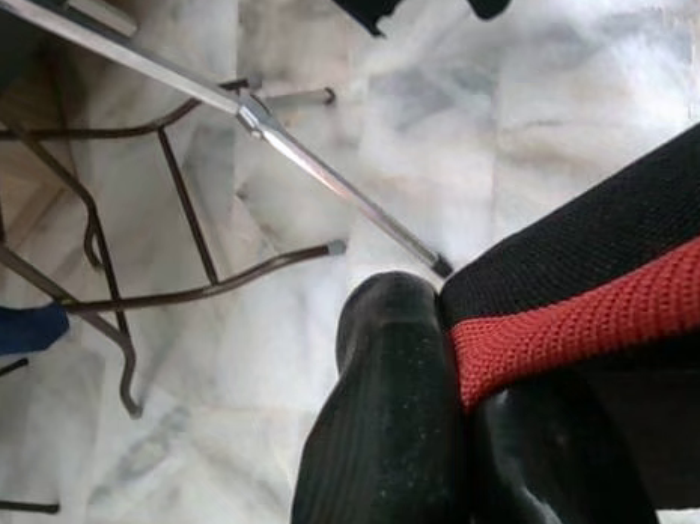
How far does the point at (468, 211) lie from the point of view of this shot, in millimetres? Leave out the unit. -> 930
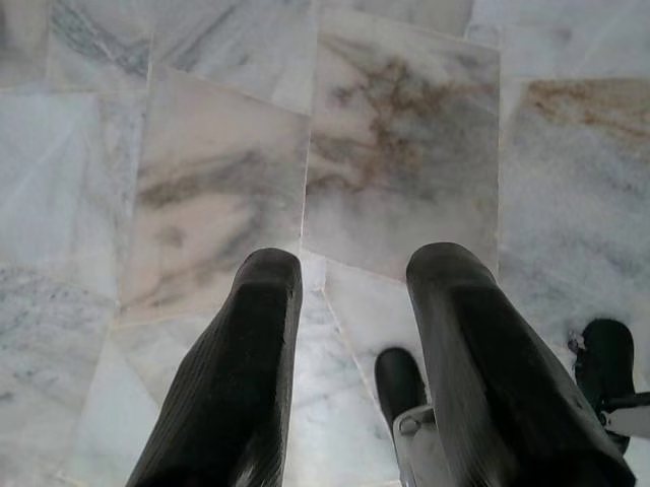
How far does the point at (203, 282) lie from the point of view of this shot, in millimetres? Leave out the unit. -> 682
